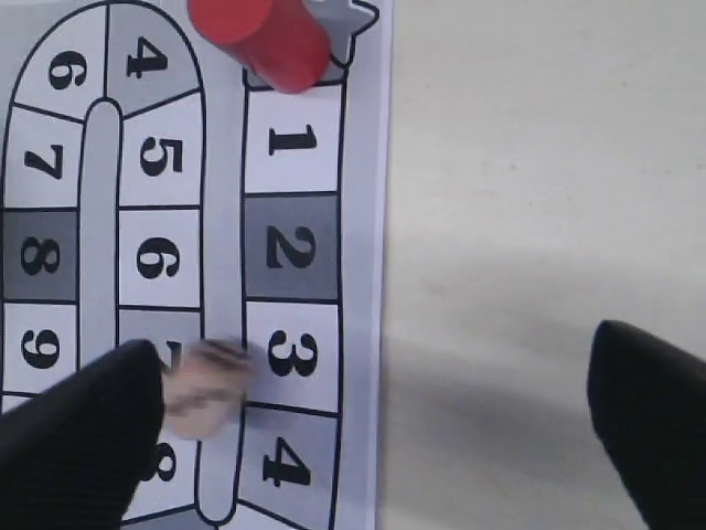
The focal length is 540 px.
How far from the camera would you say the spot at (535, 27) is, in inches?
8.2in
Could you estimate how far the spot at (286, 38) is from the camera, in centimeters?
19.7cm
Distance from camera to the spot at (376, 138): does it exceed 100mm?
Yes
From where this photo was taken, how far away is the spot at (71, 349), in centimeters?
26.7cm
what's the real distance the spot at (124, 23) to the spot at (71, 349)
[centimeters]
16.0cm
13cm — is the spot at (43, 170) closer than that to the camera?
No
